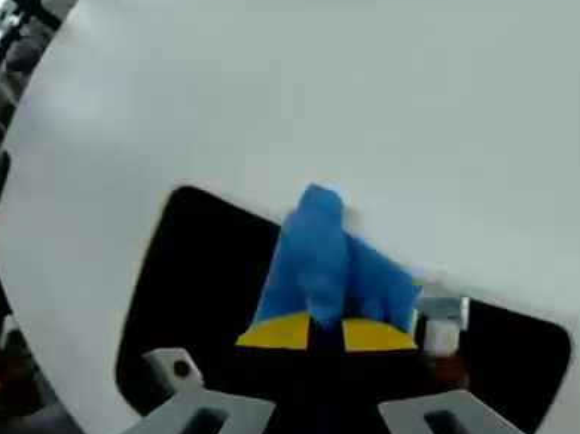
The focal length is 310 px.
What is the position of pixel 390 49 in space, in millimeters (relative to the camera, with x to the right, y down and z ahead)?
(56, -93, 152)

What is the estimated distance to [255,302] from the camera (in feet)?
0.497

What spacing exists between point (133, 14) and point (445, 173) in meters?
0.369

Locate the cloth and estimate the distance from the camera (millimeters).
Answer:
(316,248), 118 millimeters

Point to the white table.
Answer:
(442, 48)

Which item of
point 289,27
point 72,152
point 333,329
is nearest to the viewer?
point 333,329

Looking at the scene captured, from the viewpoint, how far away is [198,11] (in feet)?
0.742

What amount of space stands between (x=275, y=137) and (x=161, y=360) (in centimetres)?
15.2

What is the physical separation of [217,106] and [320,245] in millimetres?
124

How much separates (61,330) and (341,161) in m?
0.286

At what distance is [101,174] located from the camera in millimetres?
228

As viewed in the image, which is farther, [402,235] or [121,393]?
[121,393]

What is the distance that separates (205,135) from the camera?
0.190 meters

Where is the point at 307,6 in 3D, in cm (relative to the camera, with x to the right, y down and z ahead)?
(1.0, -14.3, 18.1)

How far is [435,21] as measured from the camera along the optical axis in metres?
0.144

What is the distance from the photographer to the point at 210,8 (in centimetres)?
22.1

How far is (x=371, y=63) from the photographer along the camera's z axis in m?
0.155

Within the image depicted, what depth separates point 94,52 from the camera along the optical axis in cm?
29.7

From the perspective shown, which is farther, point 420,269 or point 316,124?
point 316,124
